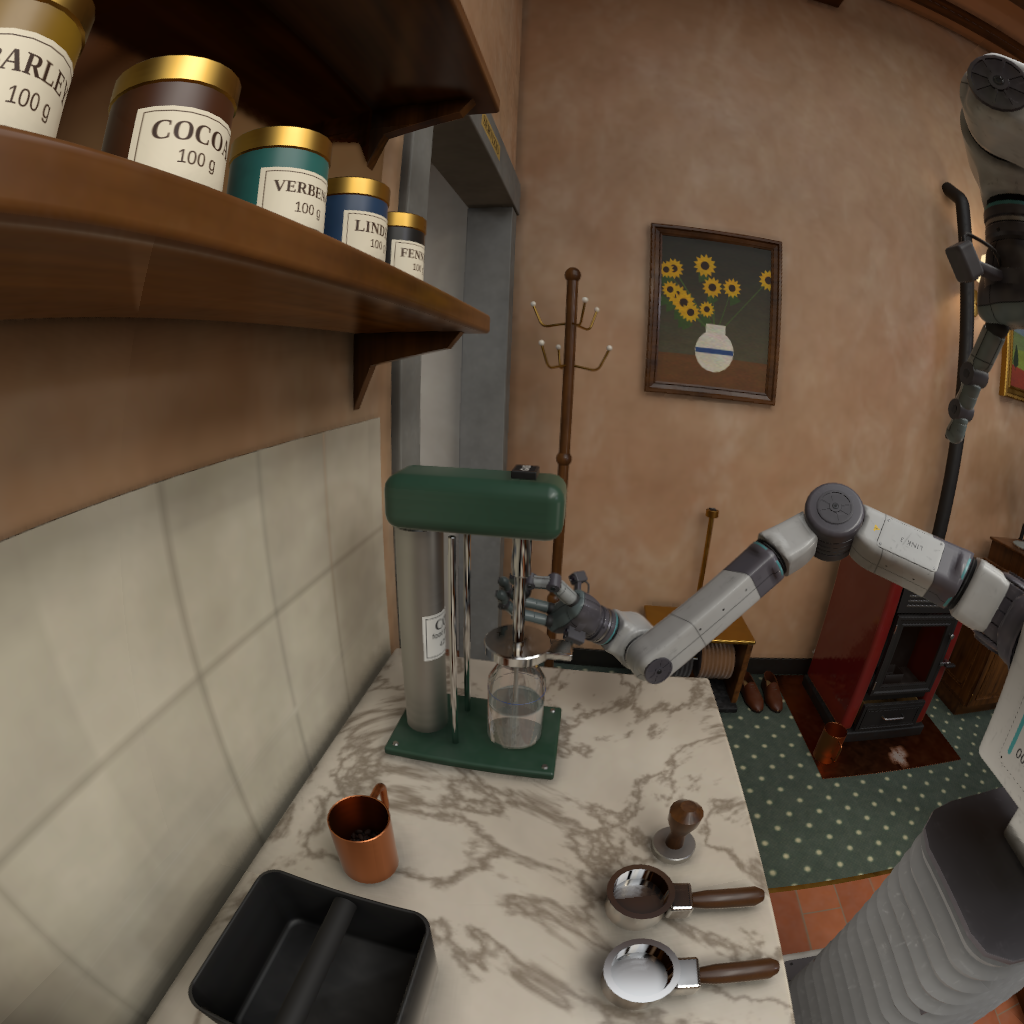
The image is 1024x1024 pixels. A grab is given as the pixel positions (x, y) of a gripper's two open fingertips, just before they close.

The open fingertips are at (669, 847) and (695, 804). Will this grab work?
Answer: Yes

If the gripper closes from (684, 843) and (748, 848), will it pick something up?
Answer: No

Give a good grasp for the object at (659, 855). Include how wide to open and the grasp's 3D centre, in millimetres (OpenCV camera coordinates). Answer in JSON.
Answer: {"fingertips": [[658, 816], [706, 831]], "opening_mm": 62, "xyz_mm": [200, 368, 485]}

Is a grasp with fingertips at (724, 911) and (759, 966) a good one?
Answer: No

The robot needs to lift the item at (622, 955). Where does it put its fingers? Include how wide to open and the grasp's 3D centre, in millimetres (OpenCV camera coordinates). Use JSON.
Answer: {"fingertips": [[677, 1010], [689, 950]], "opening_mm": 75, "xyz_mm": [170, 464, 319]}

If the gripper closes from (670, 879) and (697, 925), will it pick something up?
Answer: Yes

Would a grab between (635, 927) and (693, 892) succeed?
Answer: No

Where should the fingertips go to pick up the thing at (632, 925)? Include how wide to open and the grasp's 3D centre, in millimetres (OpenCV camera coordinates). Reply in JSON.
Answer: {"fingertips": [[682, 878], [691, 929]], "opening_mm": 72, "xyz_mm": [195, 437, 414]}

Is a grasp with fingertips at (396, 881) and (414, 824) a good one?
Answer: No

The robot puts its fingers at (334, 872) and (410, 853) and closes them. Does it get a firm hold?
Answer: No

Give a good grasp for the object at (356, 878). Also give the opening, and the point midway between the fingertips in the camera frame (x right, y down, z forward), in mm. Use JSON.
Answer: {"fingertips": [[330, 858], [405, 841]], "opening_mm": 86, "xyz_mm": [-154, 363, 436]}

